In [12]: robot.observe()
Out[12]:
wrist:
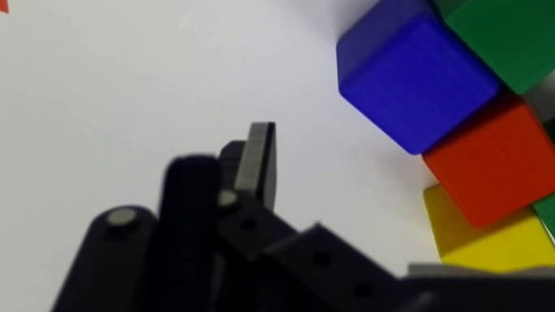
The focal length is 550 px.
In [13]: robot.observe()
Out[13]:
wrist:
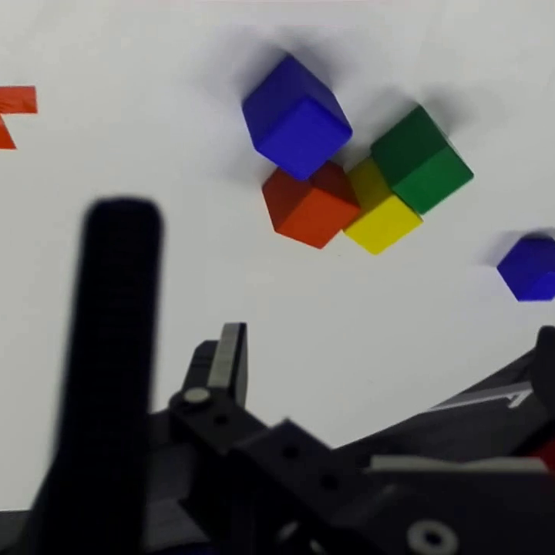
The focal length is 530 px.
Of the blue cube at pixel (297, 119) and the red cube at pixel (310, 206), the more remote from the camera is the red cube.
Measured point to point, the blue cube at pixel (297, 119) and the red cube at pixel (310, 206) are 7.8 cm apart.
